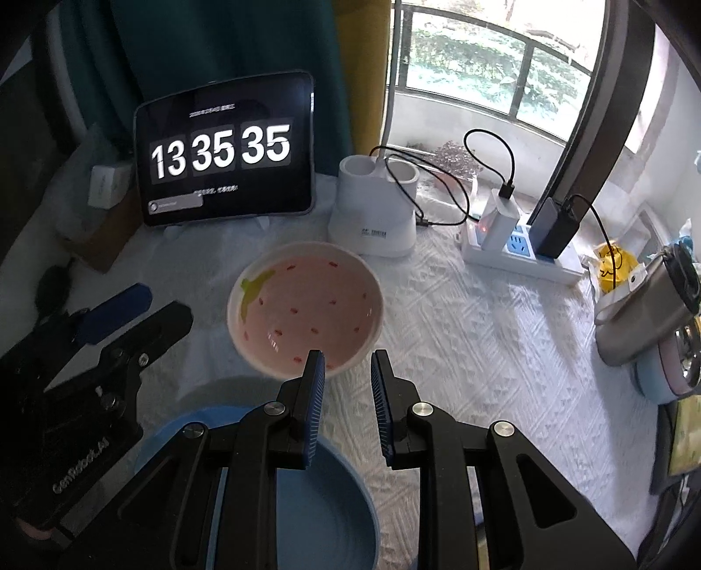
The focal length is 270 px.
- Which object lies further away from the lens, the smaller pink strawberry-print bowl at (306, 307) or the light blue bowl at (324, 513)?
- The smaller pink strawberry-print bowl
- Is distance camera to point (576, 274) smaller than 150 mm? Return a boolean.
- False
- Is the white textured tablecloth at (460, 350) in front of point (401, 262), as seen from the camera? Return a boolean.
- True
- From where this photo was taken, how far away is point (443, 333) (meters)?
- Around 0.25 m
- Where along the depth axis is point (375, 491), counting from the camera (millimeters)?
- Around 167 mm
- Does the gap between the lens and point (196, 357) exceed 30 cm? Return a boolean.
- False
